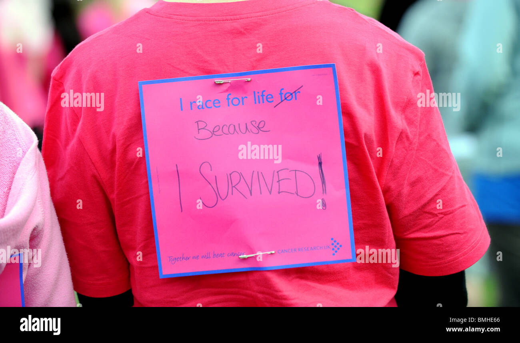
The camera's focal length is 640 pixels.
| the t-shirt sleeve at (83,200) depth estimate | 28.2 inches. |
| physical length of the safety pin at (230,81) | 1.4 inches. |
| distance from camera to the silver safety pin on sign at (255,254) | 26.1 inches. |
| 3D dist the pink paper sign at (248,170) to the t-shirt sleeve at (83,200) | 7.7 inches. |
| length estimate for the silver safety pin on sign at (255,254) | 1.5 inches. |
| the t-shirt sleeve at (83,200) span | 10.0 inches. |
